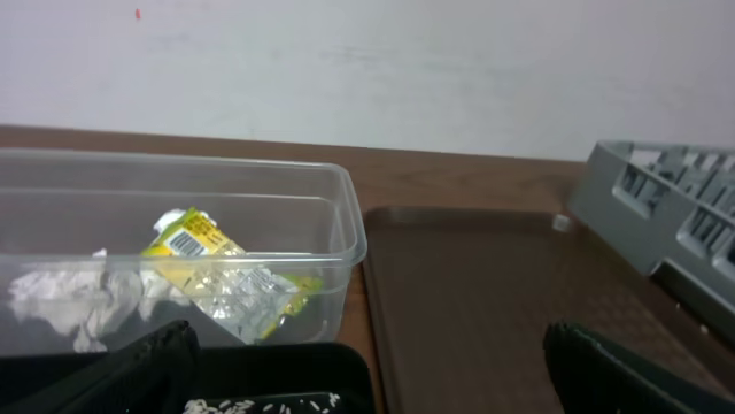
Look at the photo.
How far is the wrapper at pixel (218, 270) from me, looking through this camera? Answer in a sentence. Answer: Along the camera's viewing axis, the wrapper at pixel (218, 270) is 223 mm out.
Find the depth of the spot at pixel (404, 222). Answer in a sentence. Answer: In camera coordinates, the spot at pixel (404, 222) has a depth of 451 mm.
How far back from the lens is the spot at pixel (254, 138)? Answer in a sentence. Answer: From the viewpoint of this photo, the spot at pixel (254, 138) is 597 mm away.
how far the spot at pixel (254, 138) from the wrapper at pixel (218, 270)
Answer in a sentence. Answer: In the real scene, the spot at pixel (254, 138) and the wrapper at pixel (218, 270) are separated by 413 mm, point to point.
